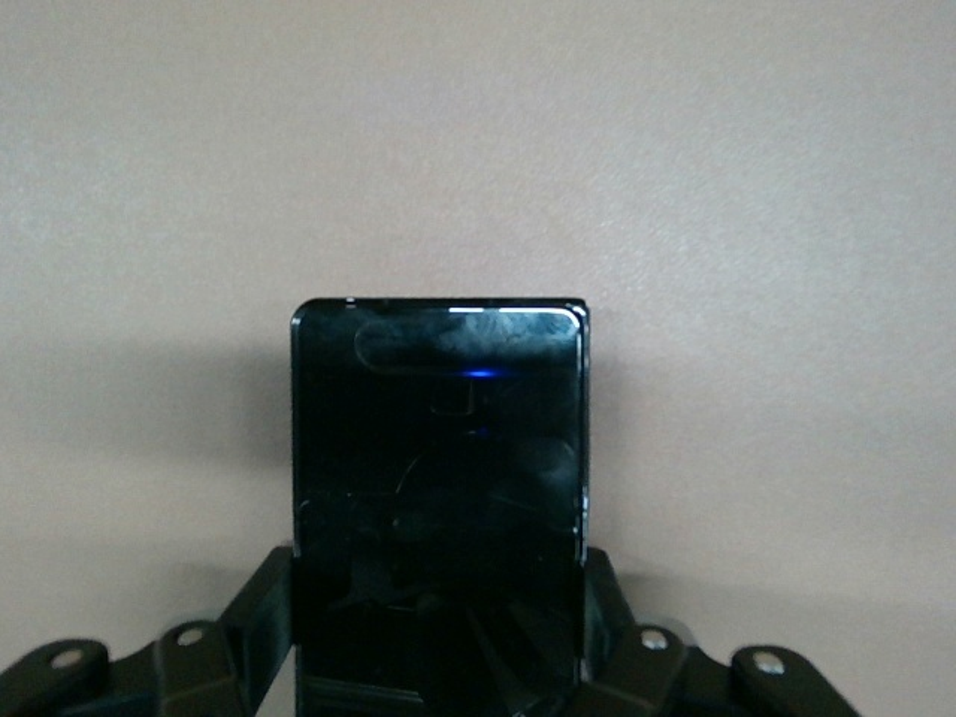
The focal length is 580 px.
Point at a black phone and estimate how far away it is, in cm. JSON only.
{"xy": [439, 410], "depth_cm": 13.0}
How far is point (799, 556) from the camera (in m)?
0.15
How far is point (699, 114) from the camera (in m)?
0.14
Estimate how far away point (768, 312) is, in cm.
14.4
